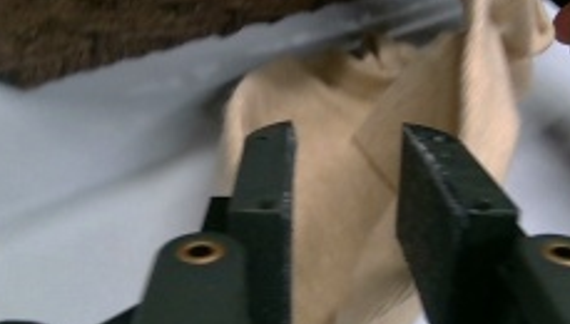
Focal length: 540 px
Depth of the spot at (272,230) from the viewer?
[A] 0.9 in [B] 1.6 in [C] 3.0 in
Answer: [C]
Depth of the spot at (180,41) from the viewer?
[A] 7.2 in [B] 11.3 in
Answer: [A]
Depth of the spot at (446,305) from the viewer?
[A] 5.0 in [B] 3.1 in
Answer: [B]
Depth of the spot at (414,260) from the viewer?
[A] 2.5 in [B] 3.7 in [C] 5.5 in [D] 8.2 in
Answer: [B]
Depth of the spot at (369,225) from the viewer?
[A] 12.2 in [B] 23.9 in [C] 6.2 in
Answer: [C]
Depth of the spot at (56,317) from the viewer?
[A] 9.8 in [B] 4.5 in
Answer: [B]
